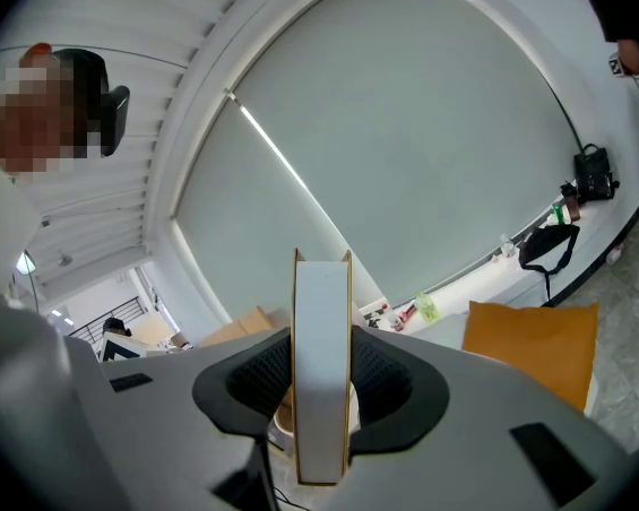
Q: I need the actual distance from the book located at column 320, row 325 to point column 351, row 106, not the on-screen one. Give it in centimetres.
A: 111.1 centimetres
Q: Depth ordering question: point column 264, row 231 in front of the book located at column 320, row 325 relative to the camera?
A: Nope
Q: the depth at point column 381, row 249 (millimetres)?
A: 984 millimetres
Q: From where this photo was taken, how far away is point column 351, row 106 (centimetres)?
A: 75.9 centimetres
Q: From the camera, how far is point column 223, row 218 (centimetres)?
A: 146.4 centimetres
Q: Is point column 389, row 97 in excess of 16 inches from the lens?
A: Yep
